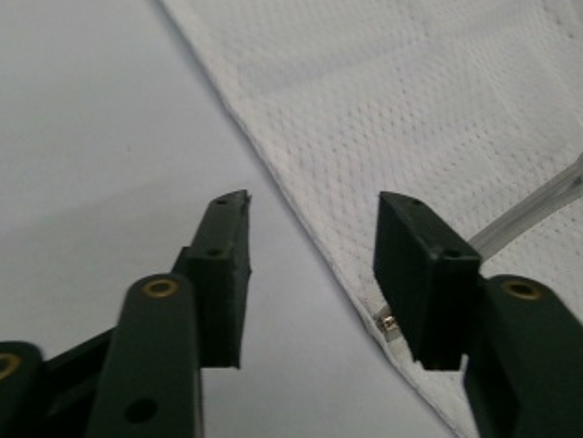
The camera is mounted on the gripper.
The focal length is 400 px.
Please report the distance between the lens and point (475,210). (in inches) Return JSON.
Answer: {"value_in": 8.0}
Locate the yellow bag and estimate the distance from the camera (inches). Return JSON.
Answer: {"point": null, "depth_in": null}
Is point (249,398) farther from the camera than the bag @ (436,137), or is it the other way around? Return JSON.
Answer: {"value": "bag @ (436,137)"}
